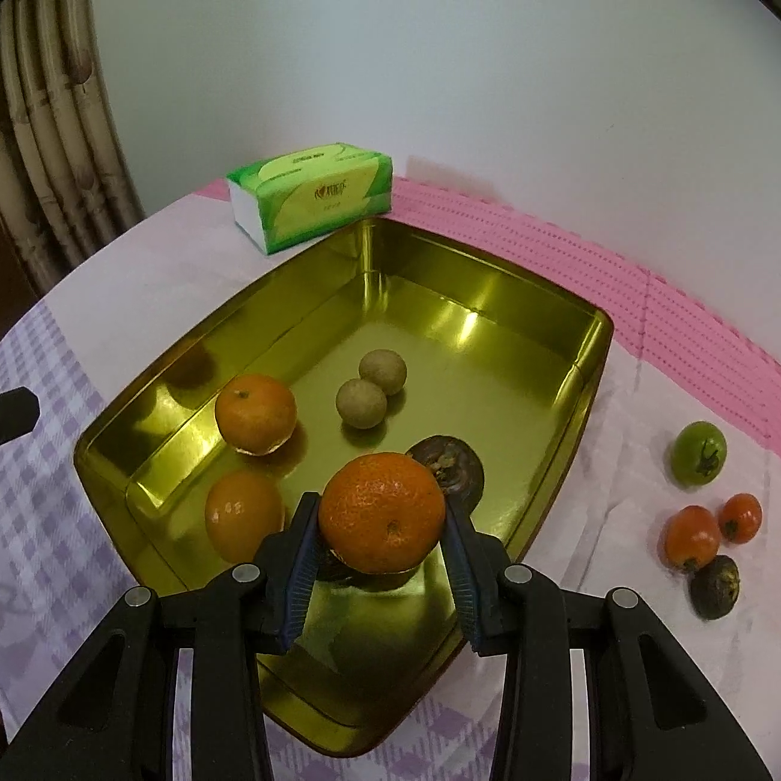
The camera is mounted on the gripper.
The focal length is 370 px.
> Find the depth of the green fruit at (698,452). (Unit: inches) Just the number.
5.8
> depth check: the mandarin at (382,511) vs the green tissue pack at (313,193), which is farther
green tissue pack
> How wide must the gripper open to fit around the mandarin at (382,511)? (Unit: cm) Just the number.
3.7
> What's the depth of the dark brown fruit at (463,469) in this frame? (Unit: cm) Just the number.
15.0
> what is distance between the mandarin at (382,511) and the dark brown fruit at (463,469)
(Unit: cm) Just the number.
6.1
